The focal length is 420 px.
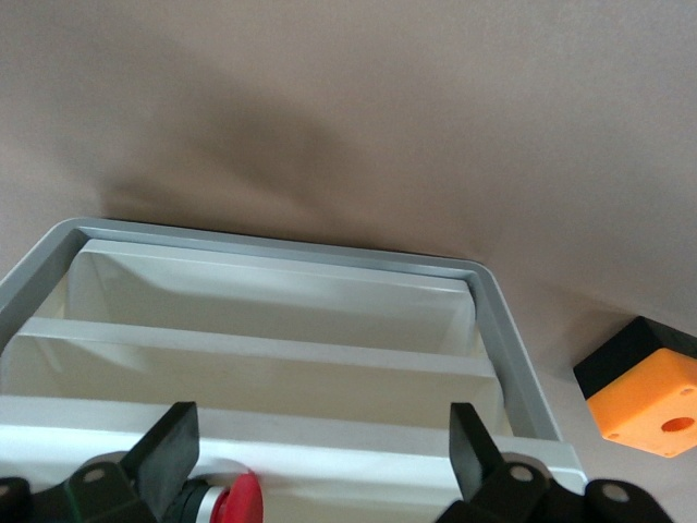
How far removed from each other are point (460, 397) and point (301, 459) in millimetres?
109

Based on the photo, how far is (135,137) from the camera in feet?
0.800

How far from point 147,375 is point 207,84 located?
0.159 metres

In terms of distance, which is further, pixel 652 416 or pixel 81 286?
pixel 652 416

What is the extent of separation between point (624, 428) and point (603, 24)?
27.3 cm

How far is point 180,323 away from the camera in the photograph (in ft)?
0.977

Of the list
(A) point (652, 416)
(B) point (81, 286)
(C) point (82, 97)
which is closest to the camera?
(C) point (82, 97)

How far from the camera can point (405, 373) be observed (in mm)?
226

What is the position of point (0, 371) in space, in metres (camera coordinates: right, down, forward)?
(-0.165, 0.049, 0.197)

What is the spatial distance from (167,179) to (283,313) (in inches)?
4.54

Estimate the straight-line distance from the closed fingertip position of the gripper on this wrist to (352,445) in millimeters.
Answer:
15

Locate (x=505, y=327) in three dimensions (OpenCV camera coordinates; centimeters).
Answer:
(9.2, 3.7, 25.1)

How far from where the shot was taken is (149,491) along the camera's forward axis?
0.116 metres

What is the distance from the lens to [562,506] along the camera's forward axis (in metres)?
0.100

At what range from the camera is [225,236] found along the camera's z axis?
0.904 feet

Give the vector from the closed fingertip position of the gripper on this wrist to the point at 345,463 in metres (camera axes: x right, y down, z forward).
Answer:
(0.008, 0.018, 0.006)

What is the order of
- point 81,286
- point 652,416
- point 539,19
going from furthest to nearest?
point 652,416 → point 81,286 → point 539,19

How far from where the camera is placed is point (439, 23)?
0.665ft

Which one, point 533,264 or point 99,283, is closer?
point 99,283

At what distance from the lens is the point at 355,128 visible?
0.237 metres

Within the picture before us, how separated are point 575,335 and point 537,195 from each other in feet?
0.469

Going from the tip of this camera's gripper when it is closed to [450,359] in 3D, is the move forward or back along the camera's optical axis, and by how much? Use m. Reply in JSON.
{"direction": "forward", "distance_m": 0.069}

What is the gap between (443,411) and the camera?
0.249 m

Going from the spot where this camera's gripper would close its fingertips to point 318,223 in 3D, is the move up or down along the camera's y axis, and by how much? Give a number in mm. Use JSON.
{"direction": "up", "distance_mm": 90}

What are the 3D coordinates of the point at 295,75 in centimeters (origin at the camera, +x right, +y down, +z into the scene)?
(-2.9, -10.0, 22.0)

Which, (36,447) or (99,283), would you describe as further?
(99,283)

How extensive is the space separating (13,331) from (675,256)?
0.401 m
